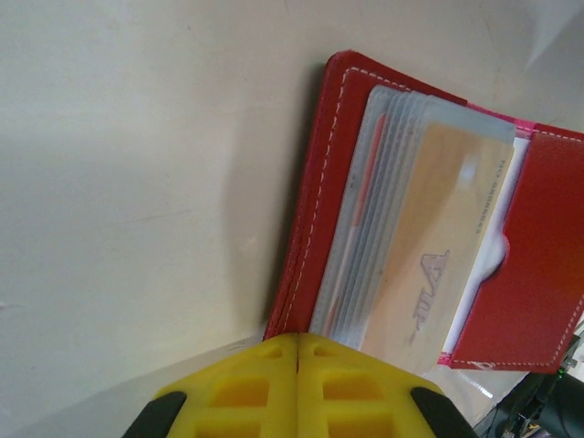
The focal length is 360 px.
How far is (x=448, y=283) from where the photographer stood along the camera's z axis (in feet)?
0.368

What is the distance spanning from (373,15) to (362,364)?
75 mm

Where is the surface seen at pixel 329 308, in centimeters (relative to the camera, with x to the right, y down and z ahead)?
(0.9, 2.2, 8.9)

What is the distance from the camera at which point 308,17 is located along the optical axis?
6.9 cm

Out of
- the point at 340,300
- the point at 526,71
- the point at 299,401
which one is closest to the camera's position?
the point at 299,401

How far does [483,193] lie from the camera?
0.343ft

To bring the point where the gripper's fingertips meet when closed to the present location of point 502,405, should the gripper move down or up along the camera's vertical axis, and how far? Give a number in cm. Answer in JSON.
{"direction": "down", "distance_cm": 13.4}

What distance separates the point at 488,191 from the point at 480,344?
0.245ft

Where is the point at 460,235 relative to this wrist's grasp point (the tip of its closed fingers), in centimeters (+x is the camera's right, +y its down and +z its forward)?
(4.8, -3.0, 1.3)

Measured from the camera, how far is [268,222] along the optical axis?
0.080 m

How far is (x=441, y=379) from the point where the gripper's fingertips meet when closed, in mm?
132

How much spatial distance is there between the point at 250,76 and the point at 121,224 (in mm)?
35

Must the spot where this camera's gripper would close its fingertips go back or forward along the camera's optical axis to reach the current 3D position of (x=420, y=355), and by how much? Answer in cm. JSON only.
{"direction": "forward", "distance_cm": 2.6}

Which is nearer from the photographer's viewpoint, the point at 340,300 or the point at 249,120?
the point at 249,120

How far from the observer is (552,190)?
128 millimetres

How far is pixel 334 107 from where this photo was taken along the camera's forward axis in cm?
7.3

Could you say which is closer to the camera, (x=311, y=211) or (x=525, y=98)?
(x=311, y=211)

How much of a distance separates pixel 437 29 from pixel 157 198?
0.082m

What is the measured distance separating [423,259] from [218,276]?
0.058 metres

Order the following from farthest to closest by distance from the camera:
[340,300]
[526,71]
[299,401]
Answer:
[526,71] > [340,300] > [299,401]

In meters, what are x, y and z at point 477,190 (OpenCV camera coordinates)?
(0.053, -0.008, 0.102)

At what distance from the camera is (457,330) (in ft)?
0.465

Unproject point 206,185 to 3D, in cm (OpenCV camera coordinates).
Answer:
(-1.6, -0.6, 6.8)

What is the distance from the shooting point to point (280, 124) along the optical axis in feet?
0.240

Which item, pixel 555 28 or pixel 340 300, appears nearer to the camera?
pixel 340 300

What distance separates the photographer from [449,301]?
4.60 inches

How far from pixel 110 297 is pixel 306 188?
43 mm
